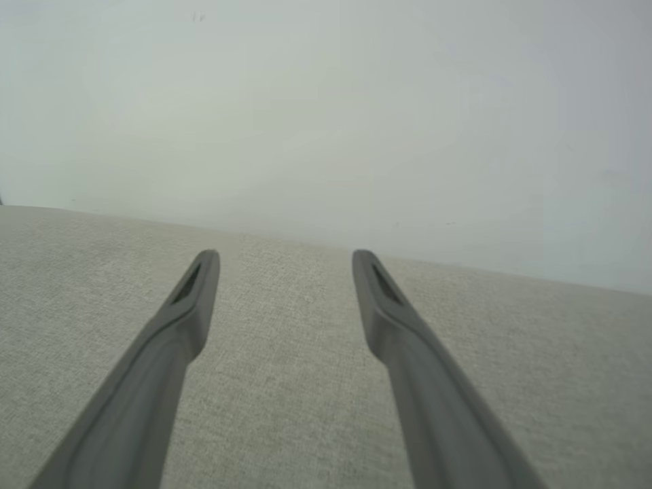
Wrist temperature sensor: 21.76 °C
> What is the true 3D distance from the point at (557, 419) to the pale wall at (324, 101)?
16.8 in
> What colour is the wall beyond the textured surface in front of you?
The wall is white.
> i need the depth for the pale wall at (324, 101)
18.4 in
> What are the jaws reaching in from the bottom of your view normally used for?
Gripping and holding objects
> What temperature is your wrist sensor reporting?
21.76 °C
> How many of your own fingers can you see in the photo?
Two fingers
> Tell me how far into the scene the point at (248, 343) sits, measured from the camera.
8.1 in
